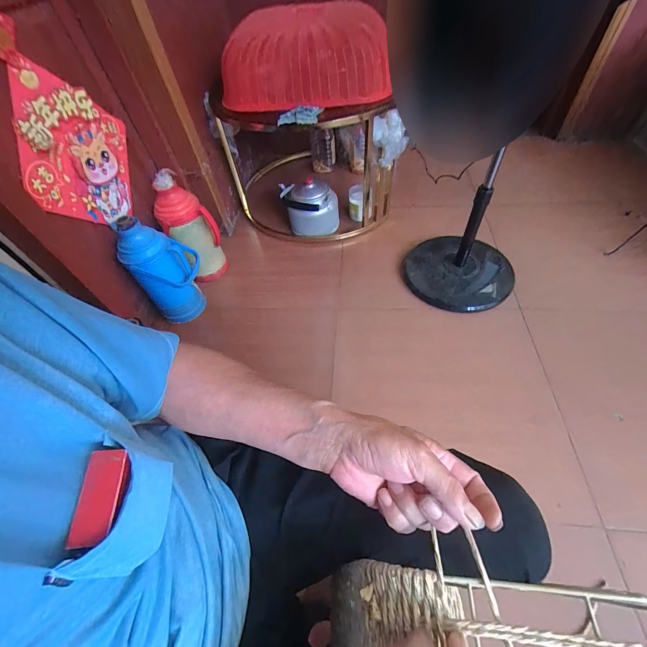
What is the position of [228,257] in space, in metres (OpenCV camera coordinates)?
(-0.372, -0.258, 1.201)

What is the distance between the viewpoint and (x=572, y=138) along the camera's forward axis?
162.5 centimetres

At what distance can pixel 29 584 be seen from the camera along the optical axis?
16.6 cm

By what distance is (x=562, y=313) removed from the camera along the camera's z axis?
3.060 feet

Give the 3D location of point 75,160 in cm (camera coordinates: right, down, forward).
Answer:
(-59.4, -39.1, 73.3)

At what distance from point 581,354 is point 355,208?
924 millimetres

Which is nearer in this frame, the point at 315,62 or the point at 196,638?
the point at 196,638

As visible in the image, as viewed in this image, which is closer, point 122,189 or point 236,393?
point 236,393

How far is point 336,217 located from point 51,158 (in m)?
0.869

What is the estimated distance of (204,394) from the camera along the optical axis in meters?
0.317

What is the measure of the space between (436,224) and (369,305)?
0.502 metres

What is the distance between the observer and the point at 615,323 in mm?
920

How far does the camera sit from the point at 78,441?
0.678 ft

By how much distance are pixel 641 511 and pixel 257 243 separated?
52.97 inches

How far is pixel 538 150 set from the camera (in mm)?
1659

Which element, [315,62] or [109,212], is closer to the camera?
[109,212]

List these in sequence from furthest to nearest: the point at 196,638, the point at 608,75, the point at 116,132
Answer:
the point at 608,75 > the point at 116,132 > the point at 196,638

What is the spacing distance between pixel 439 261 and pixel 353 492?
3.173 feet

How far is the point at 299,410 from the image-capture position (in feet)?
0.971

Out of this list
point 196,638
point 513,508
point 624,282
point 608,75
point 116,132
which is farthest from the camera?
point 608,75

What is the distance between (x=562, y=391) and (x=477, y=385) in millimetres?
209

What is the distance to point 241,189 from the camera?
1324 millimetres

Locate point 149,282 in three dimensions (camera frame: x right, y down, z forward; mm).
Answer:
(-516, -122, 907)
